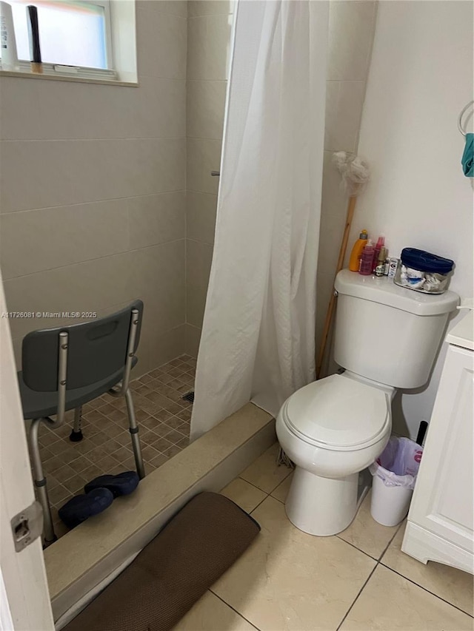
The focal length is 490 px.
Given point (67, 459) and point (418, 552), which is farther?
point (67, 459)

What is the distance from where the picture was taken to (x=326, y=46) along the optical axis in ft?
5.35

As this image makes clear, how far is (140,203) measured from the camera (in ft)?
7.06

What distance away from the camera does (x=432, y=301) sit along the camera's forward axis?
1.63m

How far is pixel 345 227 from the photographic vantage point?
1897 mm

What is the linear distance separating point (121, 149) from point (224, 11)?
2.25 ft

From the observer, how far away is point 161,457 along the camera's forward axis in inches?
76.1

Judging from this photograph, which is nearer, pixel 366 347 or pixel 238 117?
pixel 238 117

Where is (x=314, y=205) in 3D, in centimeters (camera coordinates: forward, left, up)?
(179, -28, 40)

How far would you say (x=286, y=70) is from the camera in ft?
4.96

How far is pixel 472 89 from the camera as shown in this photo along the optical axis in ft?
5.02

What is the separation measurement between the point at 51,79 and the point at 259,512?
168 centimetres

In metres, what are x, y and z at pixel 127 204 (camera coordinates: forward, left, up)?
(2.10, 0.47, 0.48)

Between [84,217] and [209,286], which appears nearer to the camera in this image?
[209,286]

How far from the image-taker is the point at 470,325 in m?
1.40

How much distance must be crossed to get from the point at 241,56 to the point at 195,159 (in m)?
0.88

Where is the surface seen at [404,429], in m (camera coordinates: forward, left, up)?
(2.00, -0.68, -0.47)

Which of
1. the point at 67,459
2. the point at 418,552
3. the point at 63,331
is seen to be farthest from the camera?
the point at 67,459

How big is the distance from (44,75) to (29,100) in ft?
0.32

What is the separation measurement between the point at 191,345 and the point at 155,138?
1066 mm

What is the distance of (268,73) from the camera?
1454 millimetres

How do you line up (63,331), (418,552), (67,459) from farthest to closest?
(67,459) > (418,552) > (63,331)

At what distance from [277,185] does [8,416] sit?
1.32m
